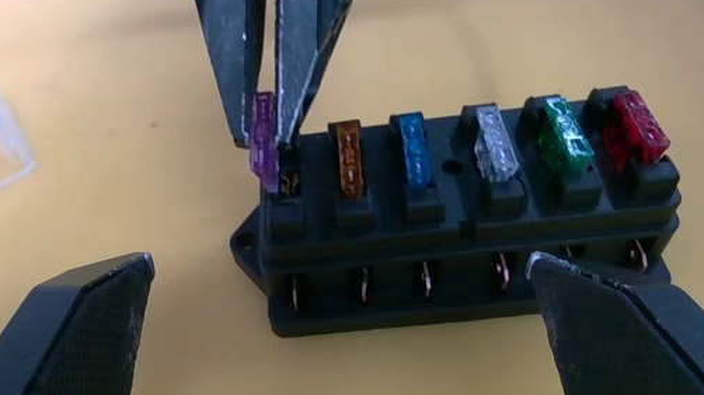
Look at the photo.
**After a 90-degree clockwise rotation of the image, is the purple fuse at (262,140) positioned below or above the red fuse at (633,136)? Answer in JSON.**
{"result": "above"}

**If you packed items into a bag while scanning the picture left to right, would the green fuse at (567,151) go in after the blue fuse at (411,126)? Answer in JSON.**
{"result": "yes"}

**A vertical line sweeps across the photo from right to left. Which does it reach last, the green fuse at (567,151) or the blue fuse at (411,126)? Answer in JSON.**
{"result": "the blue fuse"}

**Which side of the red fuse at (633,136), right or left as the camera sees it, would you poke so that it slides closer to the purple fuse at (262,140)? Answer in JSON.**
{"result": "right"}

